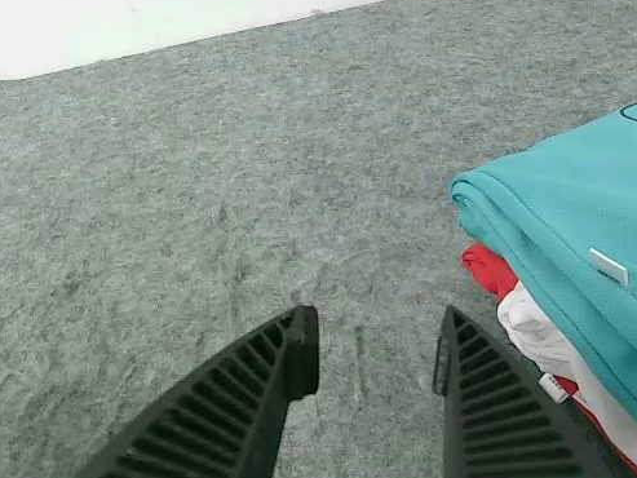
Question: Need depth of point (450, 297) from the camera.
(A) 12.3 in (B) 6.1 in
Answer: (A)

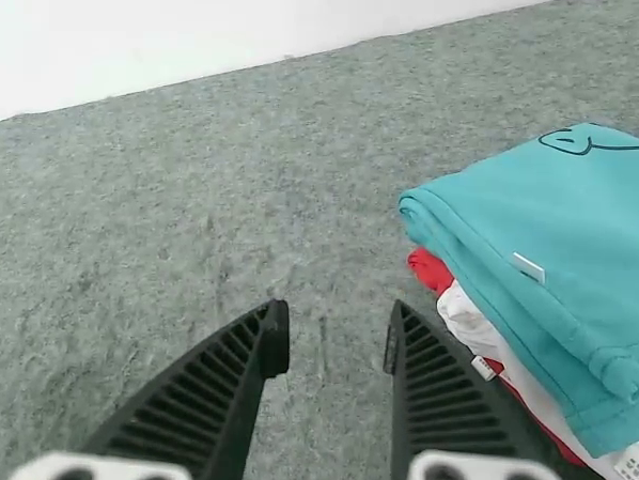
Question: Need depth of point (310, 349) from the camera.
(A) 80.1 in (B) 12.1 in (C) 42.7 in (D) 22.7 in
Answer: (B)

